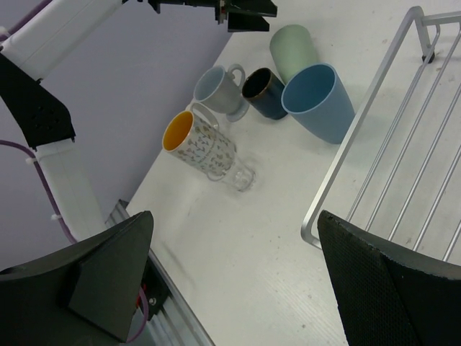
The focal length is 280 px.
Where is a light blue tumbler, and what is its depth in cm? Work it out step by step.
Pixel: (322, 118)
Endpoints: (302, 125), (341, 83)
Size in pixels = √((341 - 302)² + (125 - 83)²) = 57 px
Actual size ≈ 6.9 cm
Distance = focal length · actual size / size in pixels = 280 · 6.9 / 57 = 33.9 cm
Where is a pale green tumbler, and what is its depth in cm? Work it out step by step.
Pixel: (293, 52)
Endpoints: (274, 60), (312, 42)
Size in pixels = √((312 - 274)² + (60 - 42)²) = 42 px
Actual size ≈ 7.2 cm
Distance = focal length · actual size / size in pixels = 280 · 7.2 / 42 = 48.0 cm
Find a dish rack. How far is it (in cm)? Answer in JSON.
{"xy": [425, 210], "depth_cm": 31.4}
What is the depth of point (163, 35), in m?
0.733
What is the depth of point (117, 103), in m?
0.723
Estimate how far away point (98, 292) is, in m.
0.091
